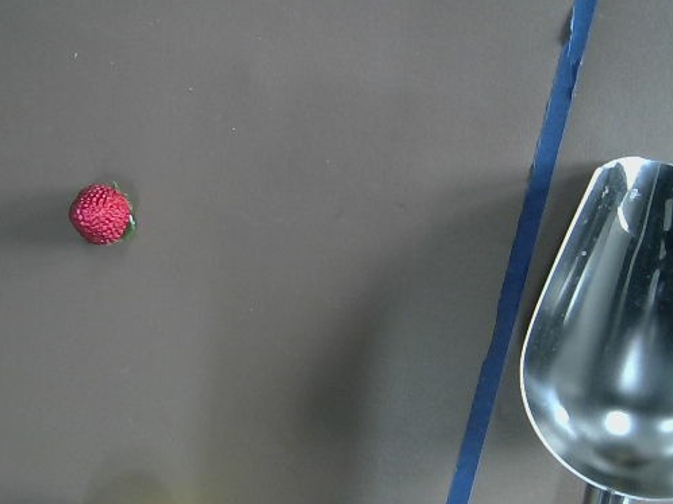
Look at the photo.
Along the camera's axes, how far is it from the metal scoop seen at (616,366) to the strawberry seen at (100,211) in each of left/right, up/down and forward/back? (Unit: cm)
Left by 24.3 centimetres; up by 7.1 centimetres; forward by 4.9 centimetres
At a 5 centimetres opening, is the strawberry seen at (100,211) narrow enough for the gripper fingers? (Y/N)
Y
